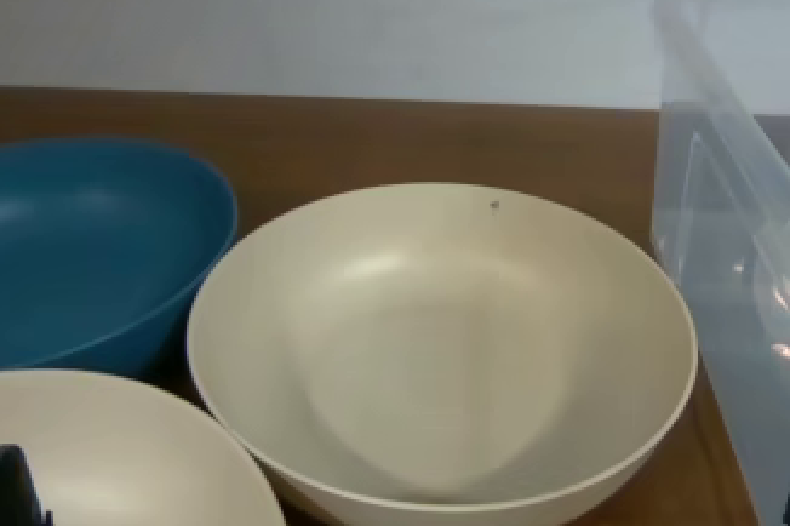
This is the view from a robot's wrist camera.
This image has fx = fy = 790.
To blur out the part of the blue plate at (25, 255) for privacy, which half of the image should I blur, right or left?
left
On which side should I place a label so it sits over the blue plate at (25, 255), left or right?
left
